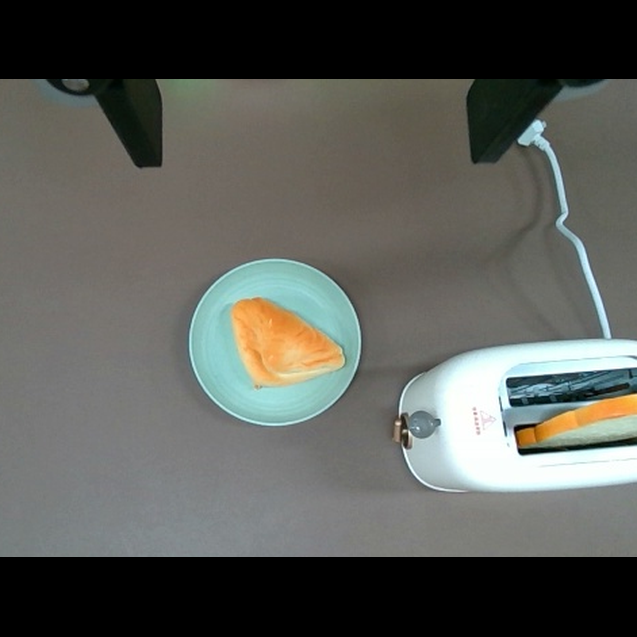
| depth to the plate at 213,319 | 623 mm. |
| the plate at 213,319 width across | 201 mm. |
